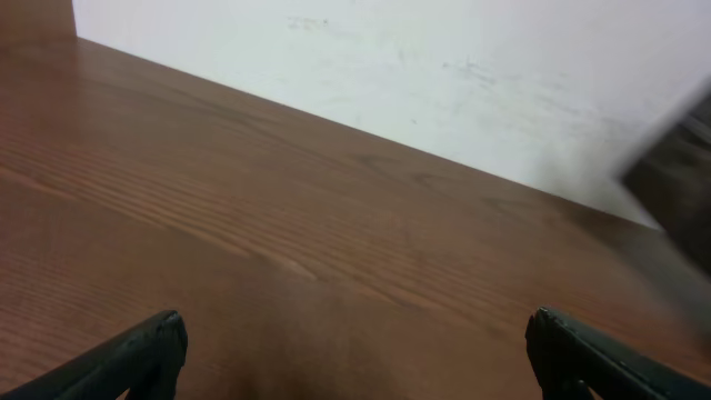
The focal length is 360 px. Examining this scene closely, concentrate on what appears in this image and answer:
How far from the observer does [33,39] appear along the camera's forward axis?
544mm

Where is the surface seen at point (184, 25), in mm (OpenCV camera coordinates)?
(-273, -277, 563)

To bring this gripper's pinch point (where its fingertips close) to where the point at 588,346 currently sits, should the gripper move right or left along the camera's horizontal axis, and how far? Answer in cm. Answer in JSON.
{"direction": "right", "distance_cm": 4.8}

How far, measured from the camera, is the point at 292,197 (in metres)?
0.408

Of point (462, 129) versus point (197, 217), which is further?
point (462, 129)

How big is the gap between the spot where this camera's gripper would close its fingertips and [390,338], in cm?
21.2

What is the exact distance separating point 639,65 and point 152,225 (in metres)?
0.634

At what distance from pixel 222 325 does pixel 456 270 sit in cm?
23.7

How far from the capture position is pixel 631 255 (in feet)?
1.705

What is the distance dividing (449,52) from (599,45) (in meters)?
0.201

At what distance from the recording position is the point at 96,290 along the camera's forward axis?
0.253m

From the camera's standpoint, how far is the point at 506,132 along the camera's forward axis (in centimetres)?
57.2

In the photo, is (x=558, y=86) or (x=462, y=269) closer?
(x=462, y=269)

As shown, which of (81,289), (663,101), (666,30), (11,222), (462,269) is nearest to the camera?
(81,289)

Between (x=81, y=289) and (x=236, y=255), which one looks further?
(x=236, y=255)

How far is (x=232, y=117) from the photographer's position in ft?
1.715

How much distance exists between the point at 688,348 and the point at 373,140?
0.464 metres

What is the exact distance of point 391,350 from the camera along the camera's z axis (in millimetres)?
281

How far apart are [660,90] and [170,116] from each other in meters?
0.682

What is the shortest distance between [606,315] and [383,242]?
0.257m

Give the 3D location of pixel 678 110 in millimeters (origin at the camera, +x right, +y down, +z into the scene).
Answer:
(464, -131, 517)

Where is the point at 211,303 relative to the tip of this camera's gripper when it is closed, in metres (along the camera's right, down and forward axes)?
(-0.109, 0.044, 0.175)

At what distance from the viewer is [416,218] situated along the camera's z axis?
0.440 m

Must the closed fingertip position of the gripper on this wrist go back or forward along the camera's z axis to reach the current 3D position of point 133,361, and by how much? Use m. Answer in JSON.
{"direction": "back", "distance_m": 0.021}

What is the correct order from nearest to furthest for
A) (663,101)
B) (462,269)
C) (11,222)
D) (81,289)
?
(81,289)
(11,222)
(462,269)
(663,101)

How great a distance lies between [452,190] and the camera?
0.527 meters

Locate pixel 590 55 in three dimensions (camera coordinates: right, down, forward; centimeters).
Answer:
(32.4, -20.4, 49.8)
